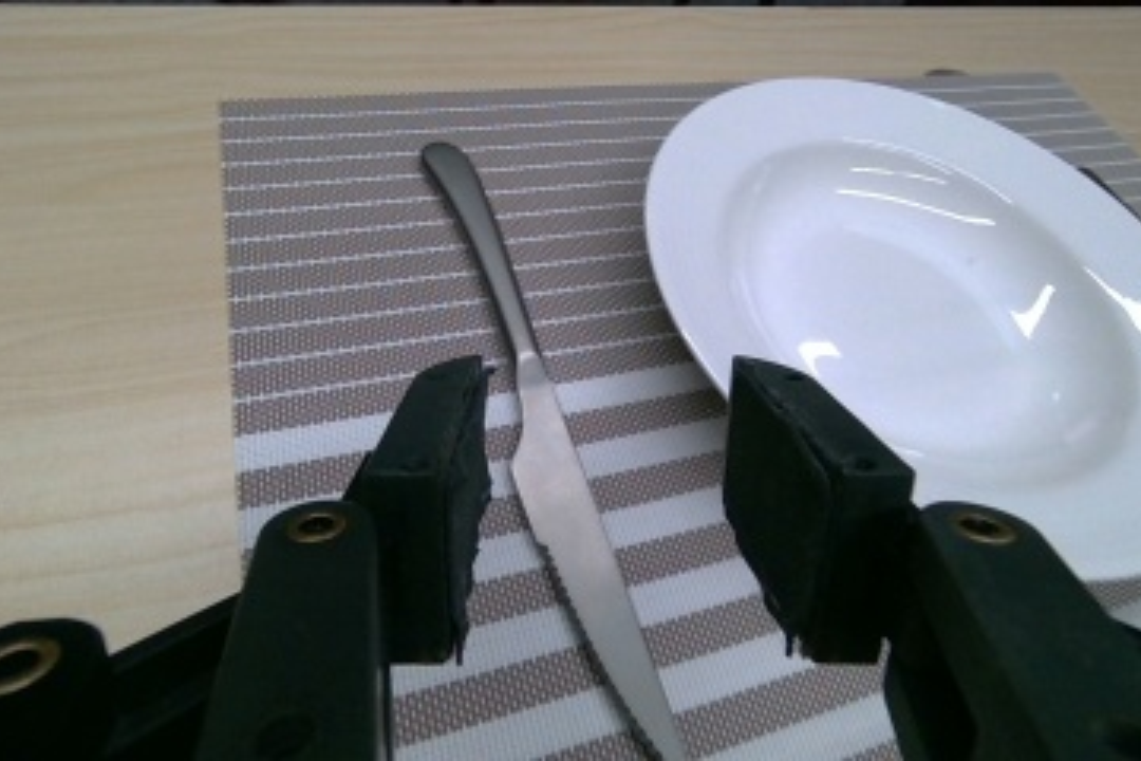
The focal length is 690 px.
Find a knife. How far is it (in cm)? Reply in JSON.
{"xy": [559, 505], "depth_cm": 20.2}
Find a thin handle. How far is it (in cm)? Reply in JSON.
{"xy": [445, 163], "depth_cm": 26.5}
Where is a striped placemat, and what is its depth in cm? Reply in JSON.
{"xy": [356, 296], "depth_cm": 23.1}
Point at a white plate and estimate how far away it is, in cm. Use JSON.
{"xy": [889, 252], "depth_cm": 27.8}
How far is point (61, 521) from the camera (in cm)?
17.7
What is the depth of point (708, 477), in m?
0.216
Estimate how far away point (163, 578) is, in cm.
17.4
